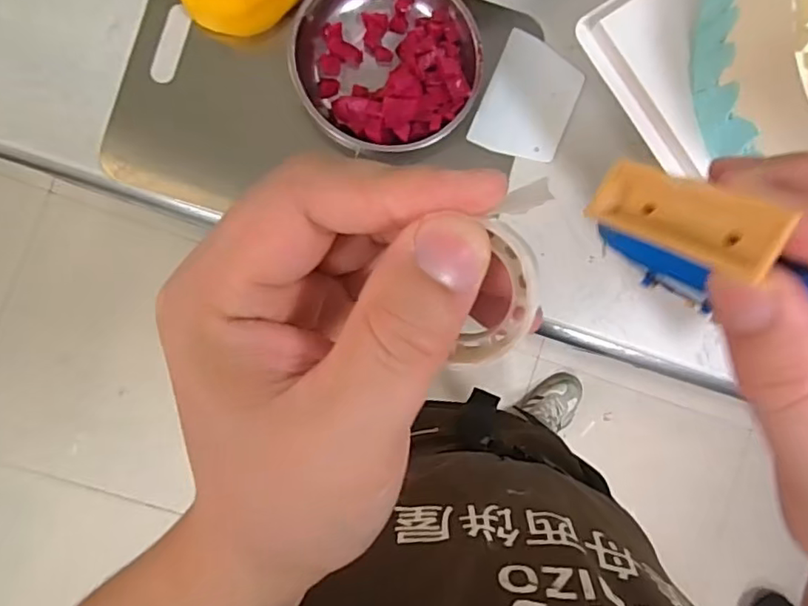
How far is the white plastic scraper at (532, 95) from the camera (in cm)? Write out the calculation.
Endpoints: (545, 42), (497, 153)
Real size ≈ 13.0 cm
Apparent size = sqrt((545 - 497)^2 + (153 - 42)^2) = 121 px
Focal length ≈ 580 px
Distance from the camera = focal length * real size / apparent size = 580 * 13.0 / 121 = 62.3 cm
